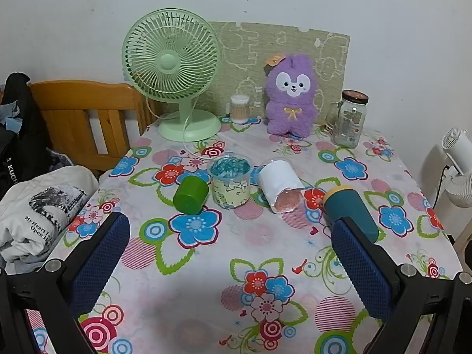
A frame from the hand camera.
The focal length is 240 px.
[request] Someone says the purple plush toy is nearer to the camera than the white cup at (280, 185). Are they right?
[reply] no
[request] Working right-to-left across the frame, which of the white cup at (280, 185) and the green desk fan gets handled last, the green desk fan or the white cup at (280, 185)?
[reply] the green desk fan
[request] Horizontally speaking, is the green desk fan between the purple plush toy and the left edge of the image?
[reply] yes
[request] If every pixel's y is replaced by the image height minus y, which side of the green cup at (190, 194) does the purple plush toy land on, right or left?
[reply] right
